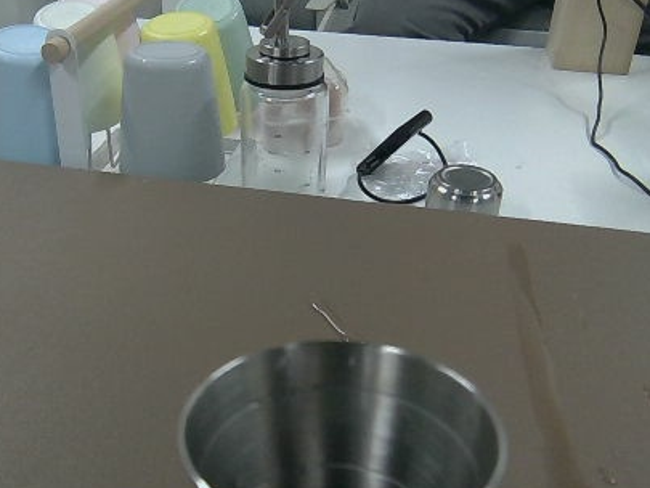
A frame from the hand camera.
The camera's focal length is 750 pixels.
Which is closer to where the photo was taken from, point column 583, row 422 or point column 299, row 286? Point column 583, row 422
distance from camera to point column 541, row 485, in centimeters? 27.0 centimetres
the camera and point column 540, row 130 more than 130 centimetres apart? No
depth from camera for point column 167, row 140
Give it in centimeters. 48.7 centimetres
How far does the camera sit from point column 169, row 447, in centimeters? 27.4 centimetres
the camera and point column 106, row 130 less than 130 centimetres apart? Yes
Determine the distance from point column 541, row 485 to point column 540, row 130. Give it in centimeters. 60.2 centimetres
